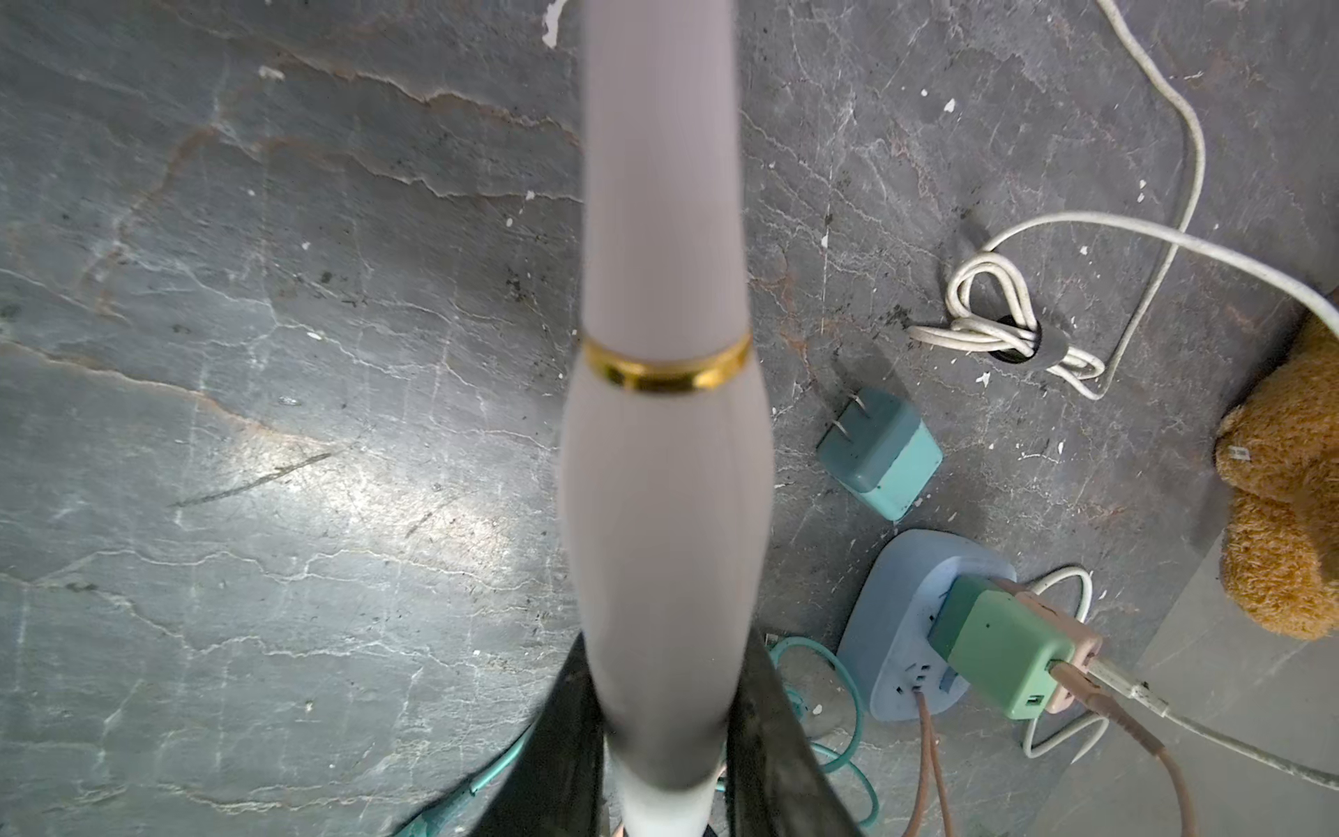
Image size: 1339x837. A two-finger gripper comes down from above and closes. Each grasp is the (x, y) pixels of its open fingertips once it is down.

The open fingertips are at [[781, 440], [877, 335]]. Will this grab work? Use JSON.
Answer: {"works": false, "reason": "misses"}

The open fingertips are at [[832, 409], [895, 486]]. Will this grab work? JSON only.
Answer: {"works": true}

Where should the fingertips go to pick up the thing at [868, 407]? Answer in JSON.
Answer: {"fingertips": [[817, 507], [912, 395]]}

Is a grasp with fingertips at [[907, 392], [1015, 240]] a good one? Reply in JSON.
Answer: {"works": true}

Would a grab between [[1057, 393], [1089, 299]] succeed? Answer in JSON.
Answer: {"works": false, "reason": "slips"}

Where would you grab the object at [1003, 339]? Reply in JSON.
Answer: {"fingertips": [[1002, 386], [1036, 301]]}

